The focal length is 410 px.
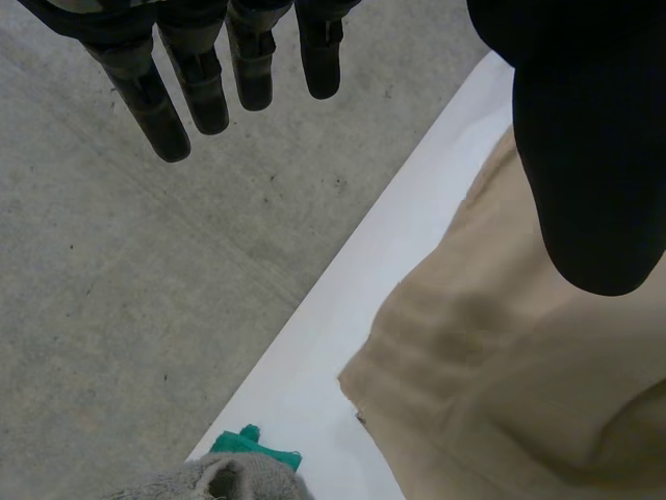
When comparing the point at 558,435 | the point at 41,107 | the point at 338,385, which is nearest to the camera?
the point at 558,435

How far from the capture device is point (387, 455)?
0.856 feet

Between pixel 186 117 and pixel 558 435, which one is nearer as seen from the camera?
pixel 558 435

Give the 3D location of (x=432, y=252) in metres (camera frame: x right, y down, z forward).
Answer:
(0.093, -0.001, 0.387)

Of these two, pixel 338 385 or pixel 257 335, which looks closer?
pixel 338 385

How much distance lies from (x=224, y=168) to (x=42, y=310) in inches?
12.78

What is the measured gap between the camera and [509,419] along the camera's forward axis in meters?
0.213

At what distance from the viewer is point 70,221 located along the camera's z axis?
0.569 m

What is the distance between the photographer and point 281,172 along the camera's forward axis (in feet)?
2.252

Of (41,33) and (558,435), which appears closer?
(558,435)

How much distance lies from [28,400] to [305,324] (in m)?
0.382

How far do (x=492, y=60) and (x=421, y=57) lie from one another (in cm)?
13.3

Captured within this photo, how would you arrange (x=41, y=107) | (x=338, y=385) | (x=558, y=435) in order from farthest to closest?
1. (x=41, y=107)
2. (x=338, y=385)
3. (x=558, y=435)

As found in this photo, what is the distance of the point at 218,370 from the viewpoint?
0.633 m

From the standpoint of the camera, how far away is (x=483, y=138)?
1.712 ft

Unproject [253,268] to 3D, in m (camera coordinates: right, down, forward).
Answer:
(-0.130, 0.024, 0.662)

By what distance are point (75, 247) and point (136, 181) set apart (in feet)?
0.412

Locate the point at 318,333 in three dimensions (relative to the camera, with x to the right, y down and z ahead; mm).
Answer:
(-19, 101, 516)

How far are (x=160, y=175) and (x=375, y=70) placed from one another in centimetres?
43.3

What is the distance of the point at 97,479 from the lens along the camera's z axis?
1.856 feet

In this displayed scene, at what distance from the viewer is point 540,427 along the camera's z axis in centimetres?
19.8

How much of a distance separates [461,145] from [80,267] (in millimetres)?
562

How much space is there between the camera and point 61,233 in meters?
0.564
